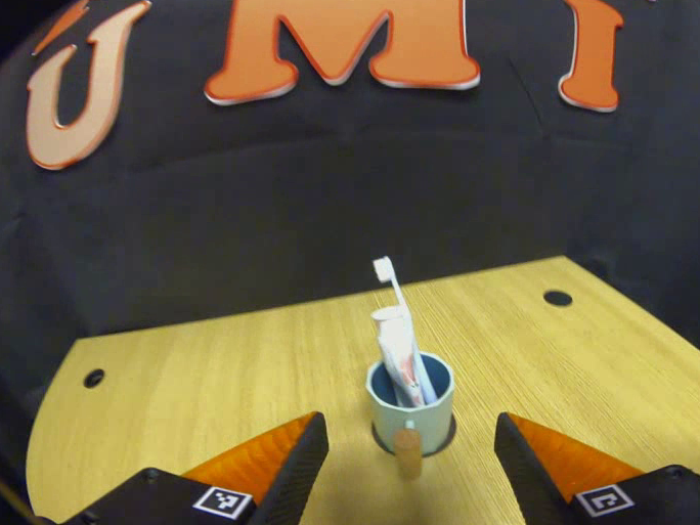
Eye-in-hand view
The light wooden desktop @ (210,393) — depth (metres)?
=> 0.405
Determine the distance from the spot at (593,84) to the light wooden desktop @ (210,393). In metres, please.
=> 0.792
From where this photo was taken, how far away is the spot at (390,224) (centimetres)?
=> 47.0
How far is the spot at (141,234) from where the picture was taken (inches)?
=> 16.6
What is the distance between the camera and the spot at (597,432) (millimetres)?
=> 247
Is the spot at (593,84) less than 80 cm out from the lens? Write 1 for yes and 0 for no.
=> 1
